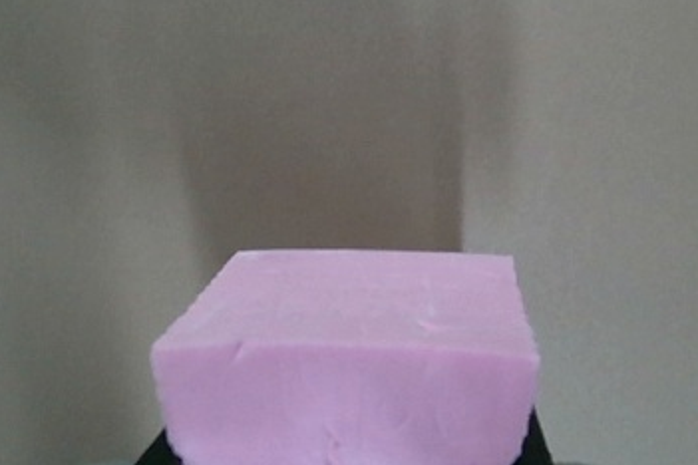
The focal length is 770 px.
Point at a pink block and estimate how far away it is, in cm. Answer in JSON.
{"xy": [347, 390], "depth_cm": 12.4}
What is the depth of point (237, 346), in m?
0.123
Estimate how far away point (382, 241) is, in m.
0.219
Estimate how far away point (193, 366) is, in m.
0.123
